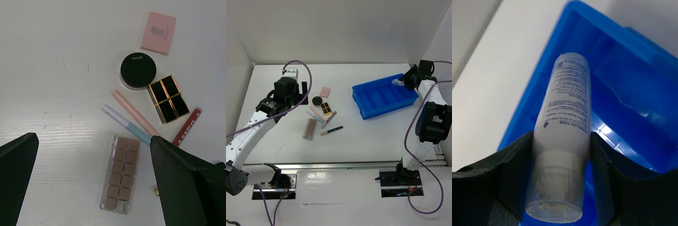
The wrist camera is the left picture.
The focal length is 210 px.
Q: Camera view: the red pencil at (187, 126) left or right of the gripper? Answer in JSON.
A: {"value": "right"}
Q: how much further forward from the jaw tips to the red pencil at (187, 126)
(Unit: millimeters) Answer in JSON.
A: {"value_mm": 141}
